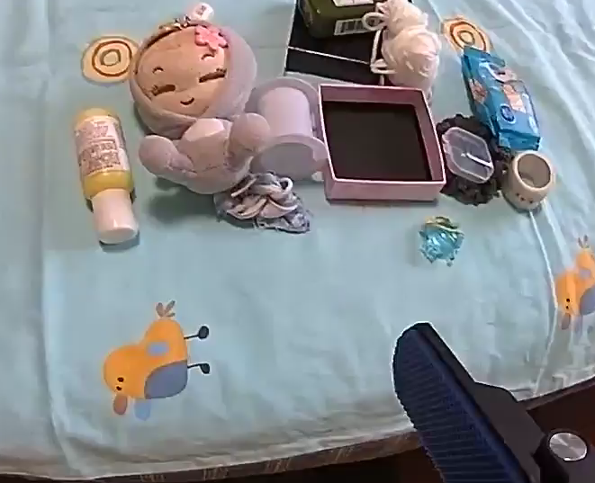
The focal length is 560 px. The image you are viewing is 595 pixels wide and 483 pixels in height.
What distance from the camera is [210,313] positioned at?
311 millimetres

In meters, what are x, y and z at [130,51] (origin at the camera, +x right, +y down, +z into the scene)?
(-0.119, -0.139, 0.374)

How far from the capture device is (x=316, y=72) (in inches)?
15.53

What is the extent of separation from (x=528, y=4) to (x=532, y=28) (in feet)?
0.118

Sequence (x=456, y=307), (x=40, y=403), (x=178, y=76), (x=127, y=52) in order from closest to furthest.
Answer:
1. (x=40, y=403)
2. (x=178, y=76)
3. (x=456, y=307)
4. (x=127, y=52)

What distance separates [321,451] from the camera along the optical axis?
0.336 meters

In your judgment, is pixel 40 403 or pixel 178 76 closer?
pixel 40 403

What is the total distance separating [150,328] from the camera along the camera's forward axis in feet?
0.988

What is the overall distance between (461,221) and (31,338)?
27.8cm

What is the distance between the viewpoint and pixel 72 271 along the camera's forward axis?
0.304 m

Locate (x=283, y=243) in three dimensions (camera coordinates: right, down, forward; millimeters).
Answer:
(-8, 1, 335)

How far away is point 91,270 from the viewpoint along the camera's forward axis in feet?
1.005

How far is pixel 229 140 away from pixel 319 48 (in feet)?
0.440

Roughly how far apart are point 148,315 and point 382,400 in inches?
5.80

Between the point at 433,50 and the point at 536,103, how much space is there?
4.84 inches

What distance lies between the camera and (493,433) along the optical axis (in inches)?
3.35

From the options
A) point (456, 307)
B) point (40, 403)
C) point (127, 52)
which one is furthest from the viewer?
point (127, 52)

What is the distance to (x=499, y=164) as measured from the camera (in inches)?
14.29

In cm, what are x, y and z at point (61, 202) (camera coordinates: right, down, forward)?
(-14.4, -2.2, 31.9)

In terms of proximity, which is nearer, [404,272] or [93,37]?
[404,272]

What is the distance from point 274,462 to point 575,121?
342 millimetres

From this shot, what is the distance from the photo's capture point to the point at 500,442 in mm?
83
